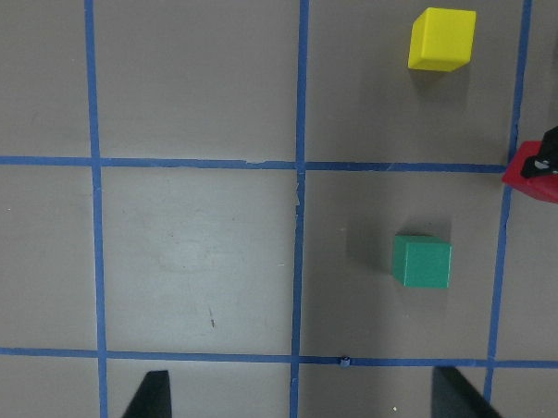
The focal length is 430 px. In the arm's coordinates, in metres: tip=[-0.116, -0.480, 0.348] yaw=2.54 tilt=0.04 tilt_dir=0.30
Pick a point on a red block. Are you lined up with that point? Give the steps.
Red block: at (542, 189)
Where the gripper would land: (282, 231)
Error right in the image: about 0.257 m
Error up in the image: about 0.054 m
Image right, in the arm's axes = (cos(yaw), sin(yaw)) = (cos(2.54), sin(2.54)) = (-0.824, 0.566)
Image up, in the arm's axes = (-sin(yaw), cos(yaw)) = (-0.566, -0.824)
Move = error right * image right + error up * image up = 0.257 * (-0.824, 0.566) + 0.054 * (-0.566, -0.824) = (-0.242, 0.101) m
New position = tip + move = (-0.116, -0.480) + (-0.242, 0.101) = (-0.358, -0.379) m
Distance to move = sqrt((-0.242)^2 + 0.101^2) = 0.262 m
Lined up (within 0.02 m)? 0.262 >= 0.02, so no
